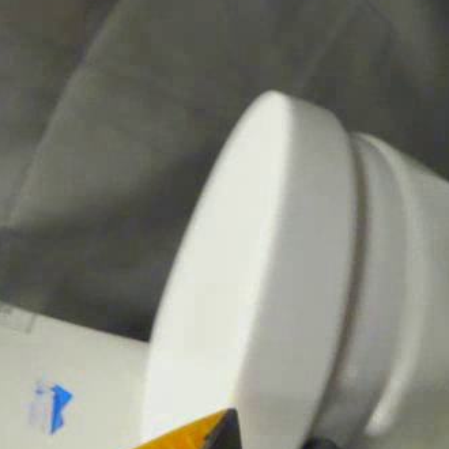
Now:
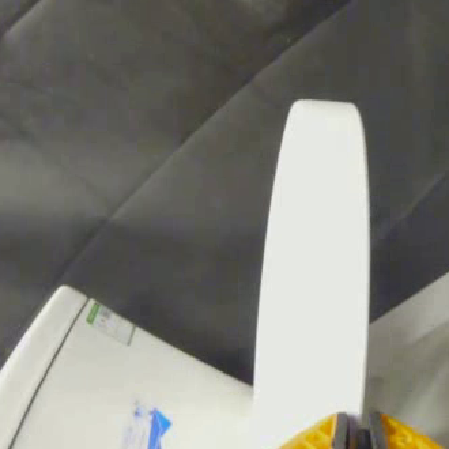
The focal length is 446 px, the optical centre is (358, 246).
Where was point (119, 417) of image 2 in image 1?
[24, 397]
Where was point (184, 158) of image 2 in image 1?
[48, 149]
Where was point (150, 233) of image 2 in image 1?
[47, 225]
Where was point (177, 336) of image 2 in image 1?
[108, 311]
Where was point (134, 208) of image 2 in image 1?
[26, 208]
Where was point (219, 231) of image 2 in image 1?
[103, 205]
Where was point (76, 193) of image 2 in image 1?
out of view
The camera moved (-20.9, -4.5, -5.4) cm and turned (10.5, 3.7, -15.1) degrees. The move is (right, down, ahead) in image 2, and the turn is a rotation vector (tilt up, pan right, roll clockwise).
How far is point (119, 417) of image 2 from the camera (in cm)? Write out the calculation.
Match in image 1: (24, 397)
Lens distortion: too large to triangulate
Depth ≈ 36.5 cm
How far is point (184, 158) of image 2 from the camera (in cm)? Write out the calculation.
Match in image 1: (48, 149)
Lens distortion: too large to triangulate
Depth ≈ 60.8 cm
